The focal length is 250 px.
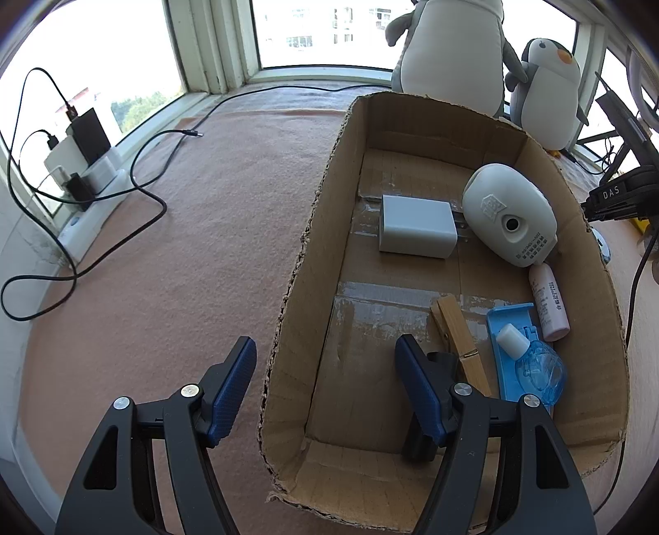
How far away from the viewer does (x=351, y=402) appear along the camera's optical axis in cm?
11.0

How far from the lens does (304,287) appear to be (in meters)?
0.090

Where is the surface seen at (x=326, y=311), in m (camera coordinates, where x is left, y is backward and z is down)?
(-0.001, -0.125, 0.019)

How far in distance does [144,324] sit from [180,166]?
0.192 meters

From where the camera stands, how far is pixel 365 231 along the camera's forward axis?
165 millimetres

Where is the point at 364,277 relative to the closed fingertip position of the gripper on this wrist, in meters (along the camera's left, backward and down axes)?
(-0.024, -0.016, -0.033)

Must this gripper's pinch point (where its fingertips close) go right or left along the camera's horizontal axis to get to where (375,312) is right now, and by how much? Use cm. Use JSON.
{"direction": "right", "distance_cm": 2.8}

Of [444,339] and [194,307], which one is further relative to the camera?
[194,307]

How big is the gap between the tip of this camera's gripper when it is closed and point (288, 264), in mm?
55

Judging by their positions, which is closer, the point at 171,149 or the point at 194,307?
the point at 194,307

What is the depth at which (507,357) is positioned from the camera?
0.108m

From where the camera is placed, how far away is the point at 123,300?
15.0 centimetres

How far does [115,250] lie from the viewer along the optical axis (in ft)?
0.582

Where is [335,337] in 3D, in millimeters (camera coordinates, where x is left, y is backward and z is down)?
(-6, -128, 33)

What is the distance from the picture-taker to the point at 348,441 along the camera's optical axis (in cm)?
10.0

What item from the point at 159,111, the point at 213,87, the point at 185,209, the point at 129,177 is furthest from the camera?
the point at 213,87

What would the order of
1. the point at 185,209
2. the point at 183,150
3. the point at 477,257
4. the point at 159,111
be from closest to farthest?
the point at 477,257, the point at 185,209, the point at 183,150, the point at 159,111

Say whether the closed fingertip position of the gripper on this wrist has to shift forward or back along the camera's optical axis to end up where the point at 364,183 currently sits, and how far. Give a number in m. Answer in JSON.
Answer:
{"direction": "forward", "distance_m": 0.057}

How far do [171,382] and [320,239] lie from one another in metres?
0.119

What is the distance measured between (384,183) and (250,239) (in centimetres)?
11.1

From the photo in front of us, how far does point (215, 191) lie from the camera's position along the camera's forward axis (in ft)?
0.673

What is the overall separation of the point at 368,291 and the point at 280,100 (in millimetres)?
352

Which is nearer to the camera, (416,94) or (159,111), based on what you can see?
(416,94)

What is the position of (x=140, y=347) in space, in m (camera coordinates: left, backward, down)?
(0.123, -0.131, 0.049)

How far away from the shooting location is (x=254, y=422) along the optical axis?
0.110 m

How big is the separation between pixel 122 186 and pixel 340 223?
26.0 cm

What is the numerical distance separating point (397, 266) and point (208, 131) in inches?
12.12
